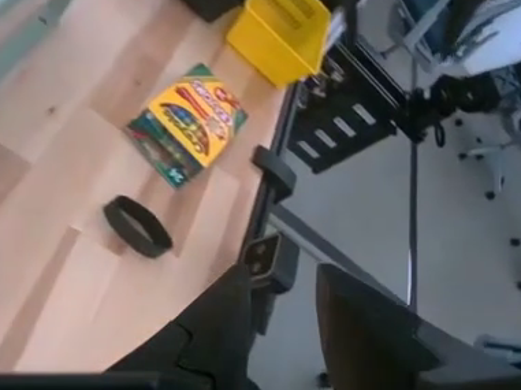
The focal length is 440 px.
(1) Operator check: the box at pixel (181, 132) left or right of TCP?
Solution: Left
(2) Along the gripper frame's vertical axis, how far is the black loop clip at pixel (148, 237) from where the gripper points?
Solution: Down 82 mm
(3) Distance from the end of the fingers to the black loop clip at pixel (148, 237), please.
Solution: Roughly 243 mm
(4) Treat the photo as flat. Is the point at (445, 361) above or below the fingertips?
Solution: Below
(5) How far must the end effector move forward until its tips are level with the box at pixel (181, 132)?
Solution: Roughly 284 mm
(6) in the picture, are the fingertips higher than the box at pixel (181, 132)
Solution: No
